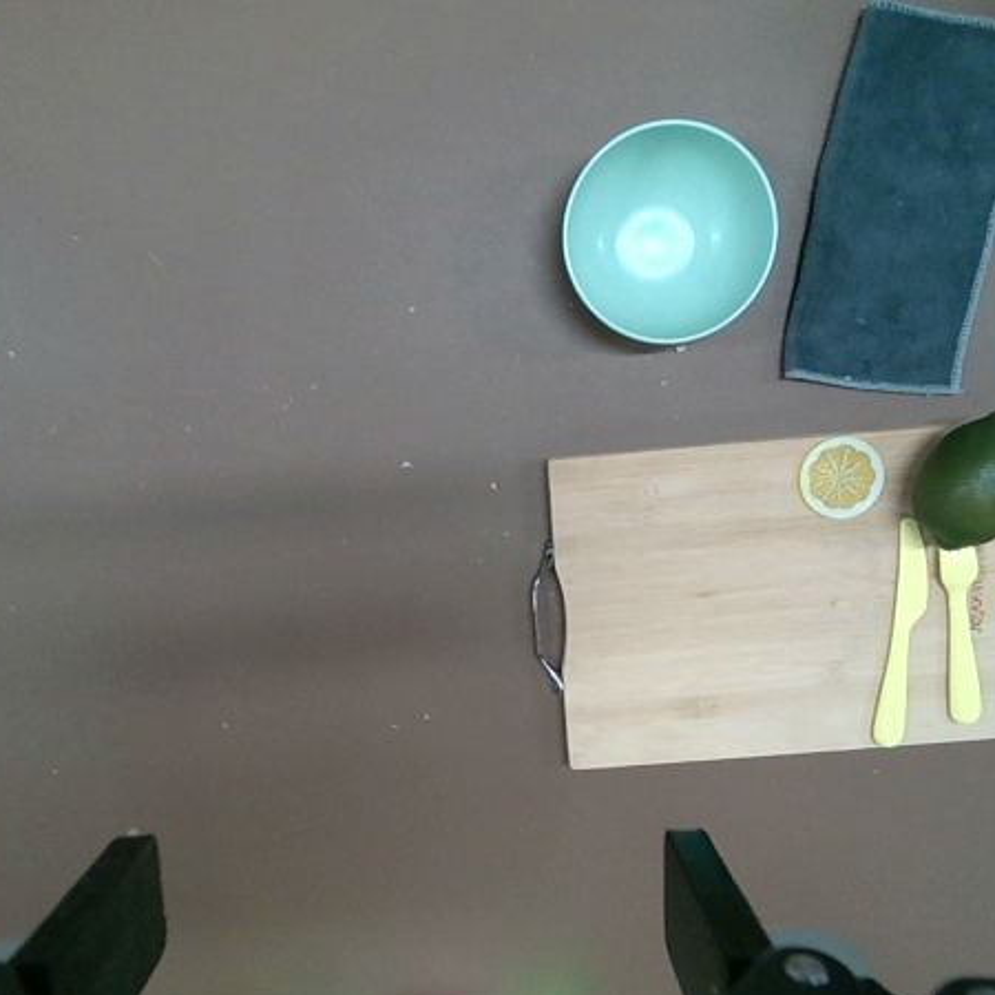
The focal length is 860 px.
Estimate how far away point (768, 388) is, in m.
0.594
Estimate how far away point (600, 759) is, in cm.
64.7
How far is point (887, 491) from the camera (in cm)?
60.0
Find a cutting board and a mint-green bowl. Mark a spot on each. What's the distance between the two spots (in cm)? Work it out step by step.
Cutting board: at (728, 613), depth ≈ 62.2 cm
Mint-green bowl: at (671, 211), depth ≈ 56.2 cm
Difference across the image ≈ 27.6 cm
Depth difference = 62.2 − 56.2 = 6.0 cm
Distance = √(difference across the image² + depth difference²) = √(27.6² + 6.0²) = 28.2 cm
